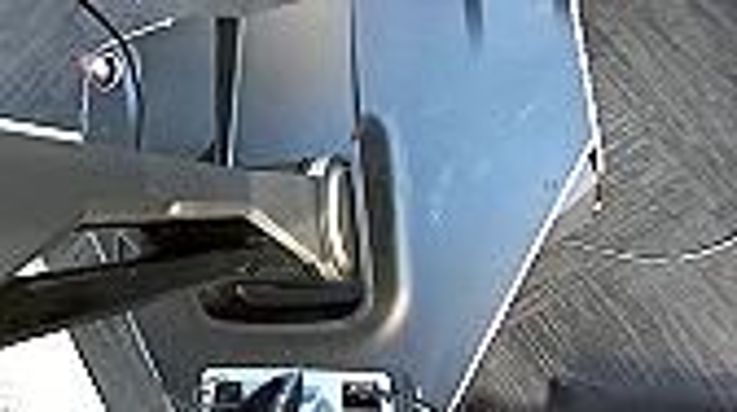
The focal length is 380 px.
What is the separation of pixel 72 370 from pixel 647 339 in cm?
111.1

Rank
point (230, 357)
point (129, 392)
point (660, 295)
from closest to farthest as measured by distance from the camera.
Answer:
point (230, 357)
point (660, 295)
point (129, 392)

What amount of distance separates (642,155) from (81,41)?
47.57 inches

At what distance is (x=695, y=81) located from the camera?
0.58 metres

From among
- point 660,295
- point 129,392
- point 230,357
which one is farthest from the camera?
point 129,392

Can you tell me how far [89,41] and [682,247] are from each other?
1.27 m

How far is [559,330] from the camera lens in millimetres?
618

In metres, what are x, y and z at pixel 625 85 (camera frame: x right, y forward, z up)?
(0.427, 0.610, 0.199)

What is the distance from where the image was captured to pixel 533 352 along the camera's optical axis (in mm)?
629

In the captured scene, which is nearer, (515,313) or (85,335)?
(515,313)

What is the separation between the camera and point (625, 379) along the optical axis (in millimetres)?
589

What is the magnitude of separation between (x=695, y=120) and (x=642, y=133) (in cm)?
7.2

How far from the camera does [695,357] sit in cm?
56.4

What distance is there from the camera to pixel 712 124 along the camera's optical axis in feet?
1.88

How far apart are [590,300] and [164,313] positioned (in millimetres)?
622

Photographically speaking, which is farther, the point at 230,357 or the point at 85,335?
the point at 85,335

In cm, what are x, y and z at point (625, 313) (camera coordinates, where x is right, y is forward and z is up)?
(41.5, 59.3, -16.2)

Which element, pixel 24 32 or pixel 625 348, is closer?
pixel 625 348

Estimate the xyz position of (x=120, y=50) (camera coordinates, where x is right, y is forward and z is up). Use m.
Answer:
(-0.330, 0.530, 0.222)

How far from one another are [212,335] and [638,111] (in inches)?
27.57

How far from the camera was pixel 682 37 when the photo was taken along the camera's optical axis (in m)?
0.59

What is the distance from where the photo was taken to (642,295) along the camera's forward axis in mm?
588

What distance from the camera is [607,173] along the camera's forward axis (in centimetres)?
60.7
